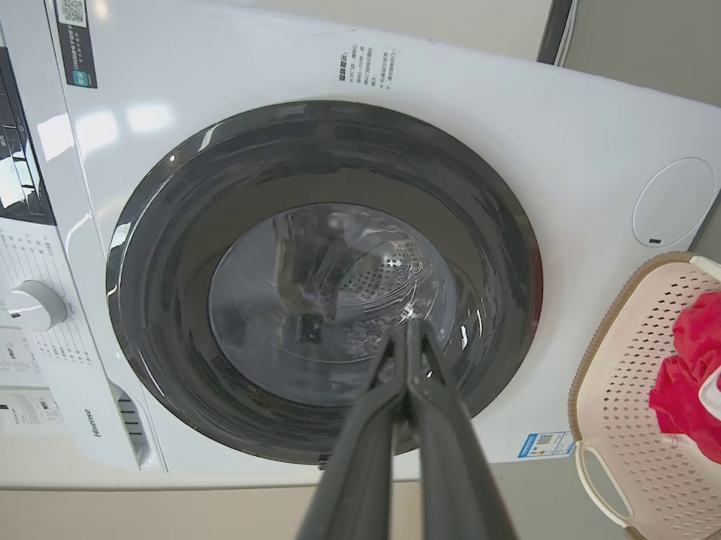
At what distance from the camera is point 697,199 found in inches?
18.22

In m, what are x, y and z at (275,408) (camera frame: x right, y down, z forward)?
(-0.124, 0.203, 0.544)

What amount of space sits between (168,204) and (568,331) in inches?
21.58

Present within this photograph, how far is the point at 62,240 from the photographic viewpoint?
1.453 feet

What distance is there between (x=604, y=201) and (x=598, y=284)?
12.3 centimetres

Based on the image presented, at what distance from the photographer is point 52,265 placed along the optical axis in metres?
0.452

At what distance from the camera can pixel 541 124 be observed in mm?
416

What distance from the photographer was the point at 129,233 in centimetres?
40.9

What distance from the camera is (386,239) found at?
1.585ft

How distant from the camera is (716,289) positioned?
378mm

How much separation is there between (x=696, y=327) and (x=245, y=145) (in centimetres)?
52.3

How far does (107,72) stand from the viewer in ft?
1.273

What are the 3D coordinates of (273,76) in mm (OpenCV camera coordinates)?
(-82, -187, 383)

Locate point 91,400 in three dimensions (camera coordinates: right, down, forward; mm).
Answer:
(-353, 172, 507)

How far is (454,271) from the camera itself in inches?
18.55

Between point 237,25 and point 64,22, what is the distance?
0.157 metres

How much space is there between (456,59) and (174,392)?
0.512 meters

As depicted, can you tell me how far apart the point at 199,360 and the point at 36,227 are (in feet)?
0.739
